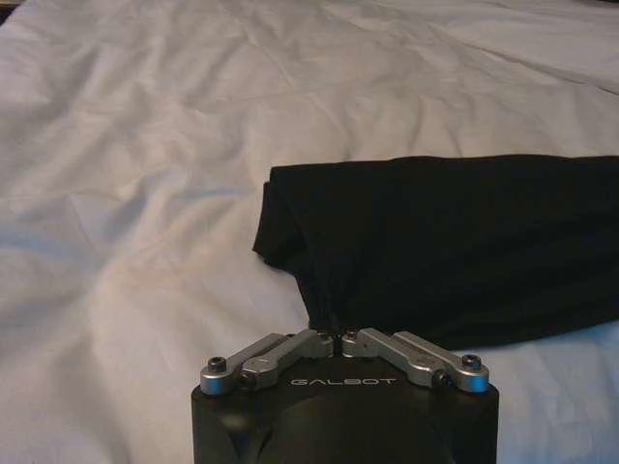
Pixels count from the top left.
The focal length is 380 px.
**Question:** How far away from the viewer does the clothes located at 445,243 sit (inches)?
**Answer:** 11.3 inches.

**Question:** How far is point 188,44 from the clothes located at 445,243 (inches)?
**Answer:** 25.9 inches

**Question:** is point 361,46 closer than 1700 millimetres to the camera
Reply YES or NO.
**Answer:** YES.

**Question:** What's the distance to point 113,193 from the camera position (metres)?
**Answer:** It's about 0.331 metres away.

